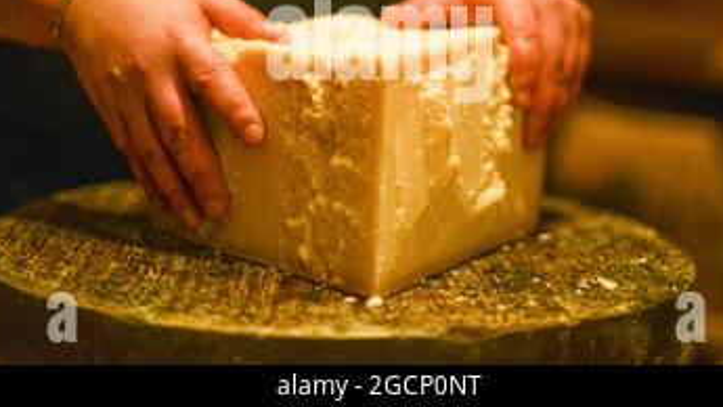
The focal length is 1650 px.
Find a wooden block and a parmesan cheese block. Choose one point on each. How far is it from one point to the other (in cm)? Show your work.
Wooden block: pixel (311, 322), depth ≈ 92.9 cm
Parmesan cheese block: pixel (371, 154), depth ≈ 98.3 cm
Difference across the image ≈ 9.8 cm
Depth difference = 98.3 - 92.9 = 5.4 cm
Straight-line distance = √(difference across the image² + depth difference²) = √(9.8² + 5.4²) = 11.2 cm
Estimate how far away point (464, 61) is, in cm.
105.1
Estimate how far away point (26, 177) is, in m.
1.23
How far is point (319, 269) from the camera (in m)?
1.01
